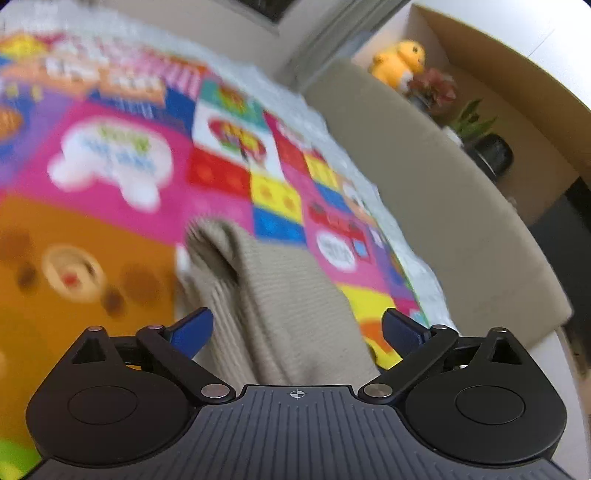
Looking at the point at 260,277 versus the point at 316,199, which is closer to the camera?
the point at 260,277

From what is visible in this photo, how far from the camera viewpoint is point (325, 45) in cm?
166.9

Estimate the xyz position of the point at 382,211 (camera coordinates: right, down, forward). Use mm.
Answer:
(248, -97, 788)

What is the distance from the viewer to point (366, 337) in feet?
1.150

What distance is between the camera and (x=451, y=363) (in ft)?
0.264

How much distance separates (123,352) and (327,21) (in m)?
2.283

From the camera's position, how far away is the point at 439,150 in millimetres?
782

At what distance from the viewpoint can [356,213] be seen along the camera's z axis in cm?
62.6

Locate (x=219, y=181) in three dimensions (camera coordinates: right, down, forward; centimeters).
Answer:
(-10.4, -8.4, 35.0)

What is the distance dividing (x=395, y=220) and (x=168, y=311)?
764 millimetres

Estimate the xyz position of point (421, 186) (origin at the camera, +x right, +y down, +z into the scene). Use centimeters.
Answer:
(39.5, -18.6, 81.2)

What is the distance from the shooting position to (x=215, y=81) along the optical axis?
2.051 feet

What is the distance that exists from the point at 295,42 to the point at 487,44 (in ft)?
4.647

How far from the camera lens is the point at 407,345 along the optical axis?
10.8 centimetres

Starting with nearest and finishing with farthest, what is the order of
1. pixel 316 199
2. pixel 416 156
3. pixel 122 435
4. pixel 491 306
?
1. pixel 122 435
2. pixel 316 199
3. pixel 491 306
4. pixel 416 156

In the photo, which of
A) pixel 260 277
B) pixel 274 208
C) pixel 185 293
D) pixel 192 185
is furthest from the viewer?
pixel 274 208

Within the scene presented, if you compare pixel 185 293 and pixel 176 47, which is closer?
pixel 185 293

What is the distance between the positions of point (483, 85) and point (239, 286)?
1.717 meters

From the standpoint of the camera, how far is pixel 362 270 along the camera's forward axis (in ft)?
1.530

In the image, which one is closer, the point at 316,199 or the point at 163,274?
the point at 163,274

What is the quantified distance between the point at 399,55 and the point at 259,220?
50.70 inches

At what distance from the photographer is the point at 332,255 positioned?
430 mm

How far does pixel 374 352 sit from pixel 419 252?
1.737 feet
